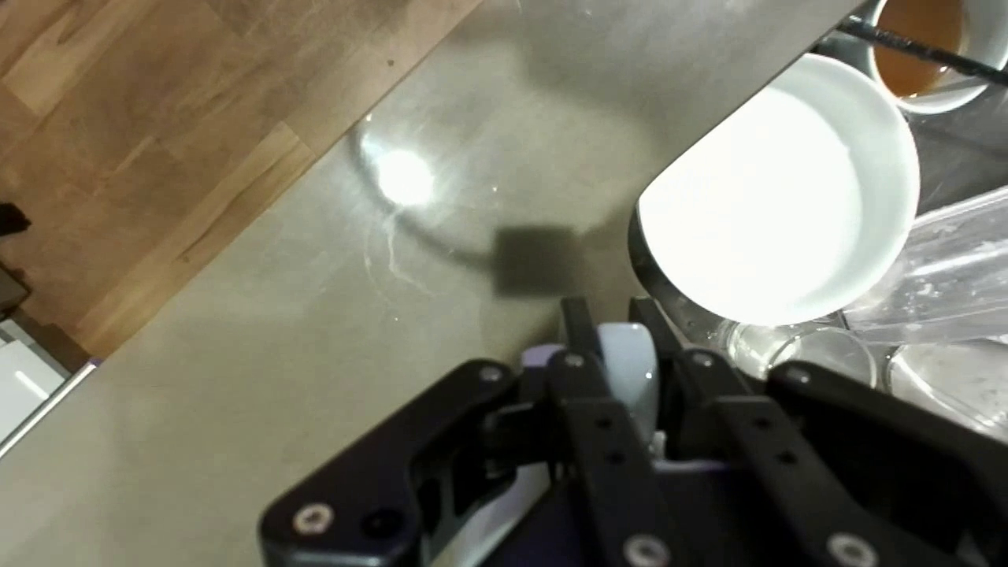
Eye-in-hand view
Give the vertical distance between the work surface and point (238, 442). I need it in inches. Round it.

0 inches

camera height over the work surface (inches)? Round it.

9 inches

